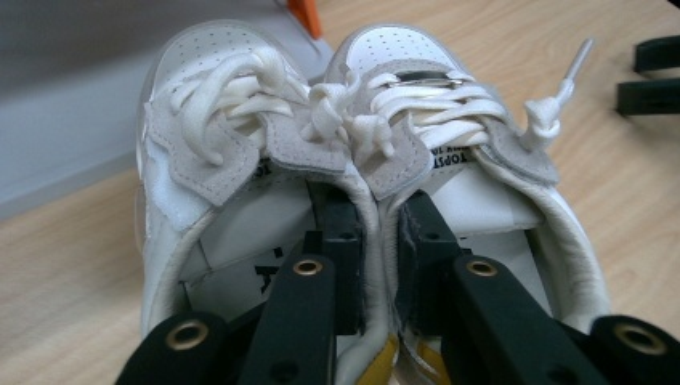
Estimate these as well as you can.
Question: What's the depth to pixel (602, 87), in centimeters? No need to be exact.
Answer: 27 centimeters

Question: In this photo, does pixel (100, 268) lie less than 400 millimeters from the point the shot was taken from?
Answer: yes

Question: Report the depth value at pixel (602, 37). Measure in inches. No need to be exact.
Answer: 12 inches

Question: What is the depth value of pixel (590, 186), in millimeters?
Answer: 227 millimeters

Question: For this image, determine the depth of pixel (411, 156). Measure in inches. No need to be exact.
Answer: 4 inches

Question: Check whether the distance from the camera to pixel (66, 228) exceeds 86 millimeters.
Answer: yes

